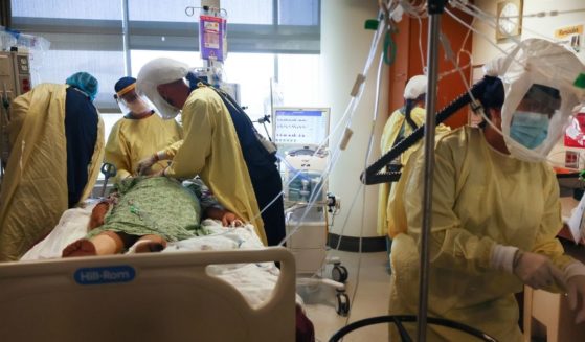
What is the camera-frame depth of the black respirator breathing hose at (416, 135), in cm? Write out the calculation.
Edges: (369, 184), (495, 81)
Real size across the line of sight ≈ 41.6 cm
Size in pixels = sqrt((495 - 369)^2 + (184 - 81)^2) = 163 px
Focal length ≈ 400 px
Distance = focal length * real size / size in pixels = 400 * 41.6 / 163 = 102.1 cm
